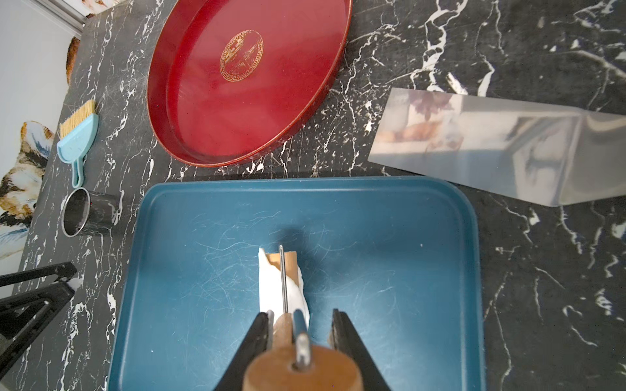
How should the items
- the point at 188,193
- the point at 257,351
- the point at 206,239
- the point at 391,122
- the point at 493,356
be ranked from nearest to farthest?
the point at 257,351
the point at 493,356
the point at 391,122
the point at 206,239
the point at 188,193

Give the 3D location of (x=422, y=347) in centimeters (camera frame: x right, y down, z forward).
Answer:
(8.7, 10.2, 16.0)

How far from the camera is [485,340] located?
15.1cm

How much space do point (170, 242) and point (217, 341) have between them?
0.124 meters

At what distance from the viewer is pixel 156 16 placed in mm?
382

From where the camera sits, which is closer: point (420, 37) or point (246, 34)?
point (420, 37)

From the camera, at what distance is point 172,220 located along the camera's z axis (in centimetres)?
27.5

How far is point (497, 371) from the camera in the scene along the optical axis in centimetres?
14.6

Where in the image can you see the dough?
[290,291]

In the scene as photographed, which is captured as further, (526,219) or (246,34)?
(246,34)

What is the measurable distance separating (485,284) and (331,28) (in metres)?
0.258

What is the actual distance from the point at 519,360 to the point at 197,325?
0.273 meters

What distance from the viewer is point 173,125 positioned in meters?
0.309

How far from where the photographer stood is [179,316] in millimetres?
246

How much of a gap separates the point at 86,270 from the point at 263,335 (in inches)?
16.08

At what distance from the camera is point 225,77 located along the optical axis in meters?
0.284

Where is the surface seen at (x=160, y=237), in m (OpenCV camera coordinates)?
(-0.181, 0.046, 0.278)

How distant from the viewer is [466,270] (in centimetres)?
15.8
